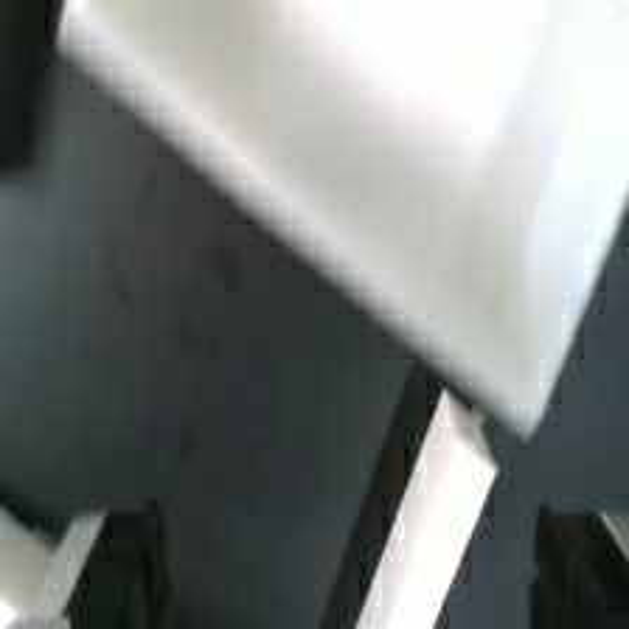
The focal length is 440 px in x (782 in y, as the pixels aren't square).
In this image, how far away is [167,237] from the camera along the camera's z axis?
0.730 feet

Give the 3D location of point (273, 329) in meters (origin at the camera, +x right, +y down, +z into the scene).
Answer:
(-0.024, 0.006, 0.231)

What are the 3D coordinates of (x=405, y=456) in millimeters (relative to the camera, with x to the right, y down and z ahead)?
(48, 45, 243)

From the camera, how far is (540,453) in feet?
0.80

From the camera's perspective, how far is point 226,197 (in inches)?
8.61

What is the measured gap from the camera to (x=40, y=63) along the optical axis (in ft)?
0.68

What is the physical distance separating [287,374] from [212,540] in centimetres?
7.3

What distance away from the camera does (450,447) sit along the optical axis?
212 millimetres

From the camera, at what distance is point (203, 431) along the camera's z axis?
9.53 inches

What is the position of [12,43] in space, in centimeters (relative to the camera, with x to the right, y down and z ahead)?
(-14.3, -7.0, 20.6)

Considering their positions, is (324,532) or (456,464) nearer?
(456,464)

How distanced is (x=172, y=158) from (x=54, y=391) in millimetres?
99

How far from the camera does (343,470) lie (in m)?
0.24

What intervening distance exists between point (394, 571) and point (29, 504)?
0.21 metres

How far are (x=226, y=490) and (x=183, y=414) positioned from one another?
0.111 ft

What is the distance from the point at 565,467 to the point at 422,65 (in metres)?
0.15

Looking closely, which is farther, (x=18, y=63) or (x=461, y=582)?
(x=461, y=582)

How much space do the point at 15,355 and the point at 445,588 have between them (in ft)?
0.77

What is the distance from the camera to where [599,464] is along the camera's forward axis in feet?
0.80

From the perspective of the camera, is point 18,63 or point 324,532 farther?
point 324,532

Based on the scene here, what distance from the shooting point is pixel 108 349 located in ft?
0.77
